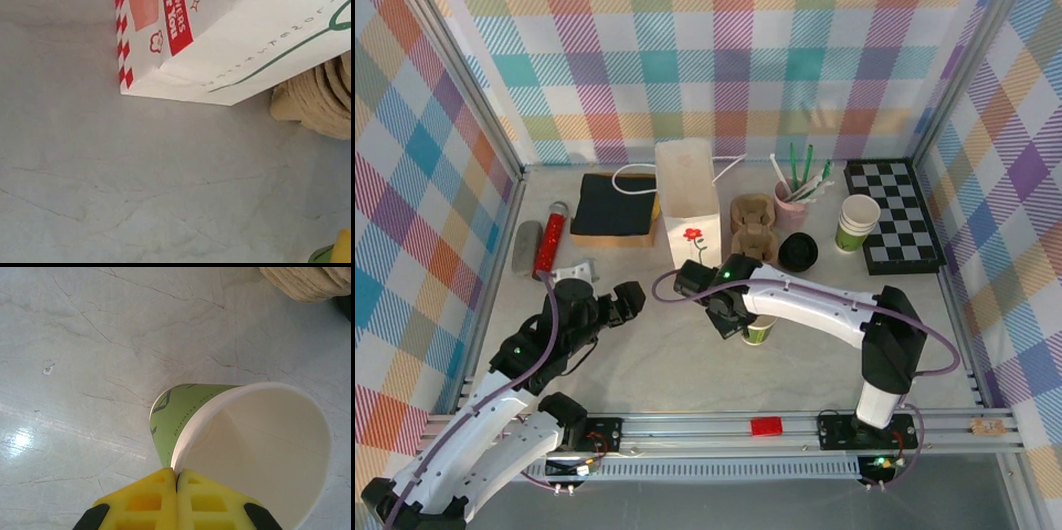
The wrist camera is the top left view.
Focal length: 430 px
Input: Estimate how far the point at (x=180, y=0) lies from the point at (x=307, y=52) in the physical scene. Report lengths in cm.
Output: 8.9 centimeters
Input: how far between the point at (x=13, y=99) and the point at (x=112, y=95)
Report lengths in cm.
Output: 7.6 centimeters
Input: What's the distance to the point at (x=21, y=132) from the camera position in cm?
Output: 27.9 centimeters
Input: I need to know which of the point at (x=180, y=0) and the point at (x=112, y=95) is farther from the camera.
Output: the point at (x=112, y=95)
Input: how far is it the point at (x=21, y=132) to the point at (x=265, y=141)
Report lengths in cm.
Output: 22.4 centimeters
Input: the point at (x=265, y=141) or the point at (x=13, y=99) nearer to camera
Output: the point at (x=13, y=99)
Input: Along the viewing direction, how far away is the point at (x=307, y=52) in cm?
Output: 28.3 centimeters
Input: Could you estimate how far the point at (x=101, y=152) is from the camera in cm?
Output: 30.9 centimeters
